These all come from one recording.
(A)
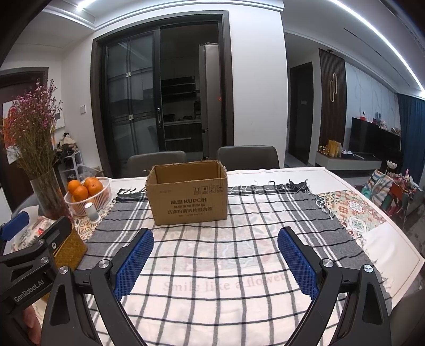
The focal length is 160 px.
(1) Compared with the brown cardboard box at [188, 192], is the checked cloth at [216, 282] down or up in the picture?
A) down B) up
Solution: A
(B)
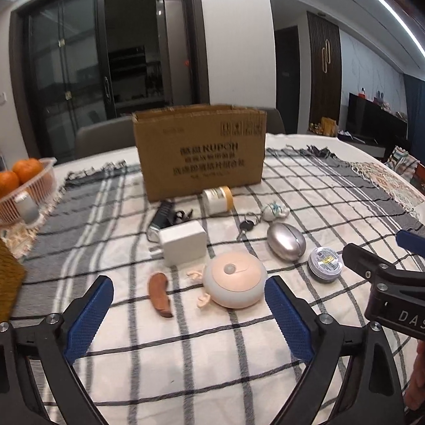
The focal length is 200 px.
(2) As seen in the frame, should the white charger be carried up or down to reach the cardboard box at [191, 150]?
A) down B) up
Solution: B
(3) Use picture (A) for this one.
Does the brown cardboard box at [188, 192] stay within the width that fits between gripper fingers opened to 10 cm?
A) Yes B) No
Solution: B
